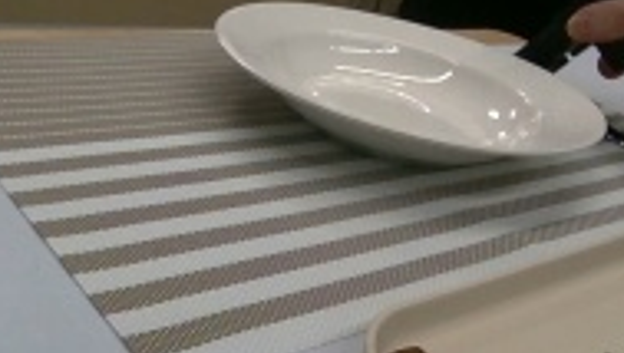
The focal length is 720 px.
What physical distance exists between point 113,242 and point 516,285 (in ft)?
0.490

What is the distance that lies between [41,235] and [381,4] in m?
2.049

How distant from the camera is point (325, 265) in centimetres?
27.0

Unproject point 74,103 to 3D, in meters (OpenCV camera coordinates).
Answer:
(-0.118, -0.036, 0.349)

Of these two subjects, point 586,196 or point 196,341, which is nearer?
point 196,341

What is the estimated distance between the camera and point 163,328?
0.703ft

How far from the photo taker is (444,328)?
9.60 inches

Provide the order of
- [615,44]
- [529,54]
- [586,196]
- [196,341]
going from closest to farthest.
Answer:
[196,341] < [586,196] < [615,44] < [529,54]

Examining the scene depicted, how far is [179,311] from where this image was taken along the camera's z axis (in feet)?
0.735

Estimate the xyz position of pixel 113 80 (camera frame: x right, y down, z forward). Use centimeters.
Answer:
(-10.9, -5.2, 39.1)

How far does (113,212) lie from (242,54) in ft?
0.429

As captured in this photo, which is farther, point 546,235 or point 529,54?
point 529,54

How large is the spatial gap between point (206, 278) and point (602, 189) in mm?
259

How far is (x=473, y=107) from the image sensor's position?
17.86 inches

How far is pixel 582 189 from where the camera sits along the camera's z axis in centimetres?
40.5

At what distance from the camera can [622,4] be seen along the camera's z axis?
1.464 ft

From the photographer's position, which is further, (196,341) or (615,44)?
(615,44)

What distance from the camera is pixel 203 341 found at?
0.701 feet

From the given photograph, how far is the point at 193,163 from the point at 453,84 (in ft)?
0.689

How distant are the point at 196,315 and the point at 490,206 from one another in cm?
18.3

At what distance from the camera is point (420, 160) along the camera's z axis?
0.359 m

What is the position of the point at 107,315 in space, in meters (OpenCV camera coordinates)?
(-0.063, 0.043, 0.213)

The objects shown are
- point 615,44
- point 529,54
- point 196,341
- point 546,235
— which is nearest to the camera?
point 196,341
